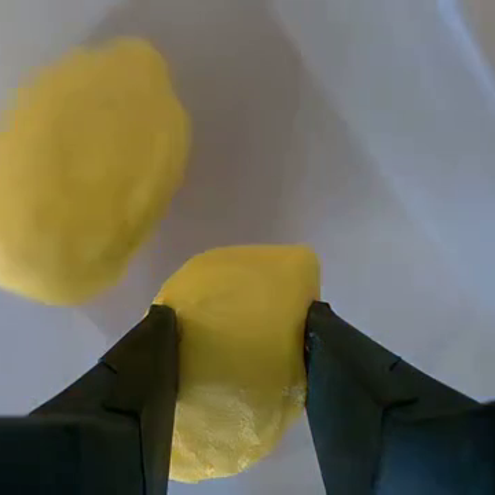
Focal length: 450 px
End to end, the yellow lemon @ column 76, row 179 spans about 2.7 in.
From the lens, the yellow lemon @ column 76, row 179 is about 3.8 in away.
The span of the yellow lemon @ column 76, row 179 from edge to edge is 1.6 in.
